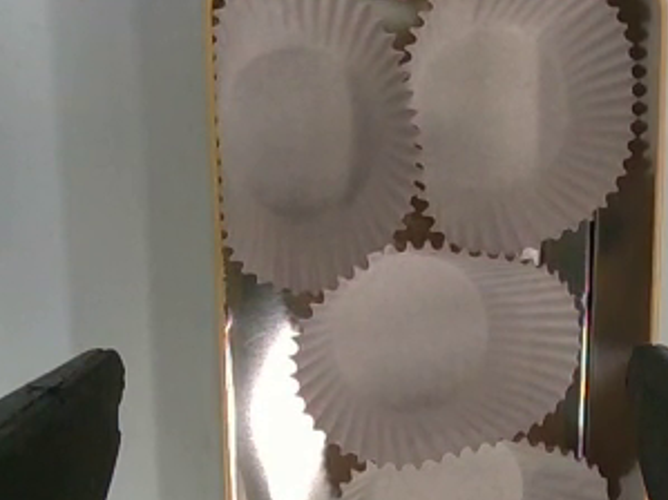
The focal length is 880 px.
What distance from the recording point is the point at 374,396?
24.8 cm

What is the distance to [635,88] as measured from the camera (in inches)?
8.94

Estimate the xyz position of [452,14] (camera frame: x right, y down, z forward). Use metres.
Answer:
(0.032, -0.062, 0.231)

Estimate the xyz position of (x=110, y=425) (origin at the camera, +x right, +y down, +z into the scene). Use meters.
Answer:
(-0.037, 0.029, 0.146)

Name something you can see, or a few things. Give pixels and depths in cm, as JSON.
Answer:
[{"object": "gold tin", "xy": [649, 235], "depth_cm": 22.7}]

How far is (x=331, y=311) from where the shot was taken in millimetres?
238

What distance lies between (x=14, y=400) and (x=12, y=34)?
157 mm

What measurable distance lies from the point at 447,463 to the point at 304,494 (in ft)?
0.14

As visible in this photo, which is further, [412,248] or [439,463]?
[439,463]

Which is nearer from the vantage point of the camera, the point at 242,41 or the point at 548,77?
the point at 242,41

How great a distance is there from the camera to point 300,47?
0.24 m

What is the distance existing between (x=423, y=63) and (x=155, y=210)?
89 millimetres

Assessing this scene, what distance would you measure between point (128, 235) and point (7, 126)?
0.147ft

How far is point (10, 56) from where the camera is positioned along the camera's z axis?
9.79 inches

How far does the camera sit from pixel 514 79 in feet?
0.84

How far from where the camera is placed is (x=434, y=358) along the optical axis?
0.25 metres

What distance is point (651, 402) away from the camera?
0.444ft
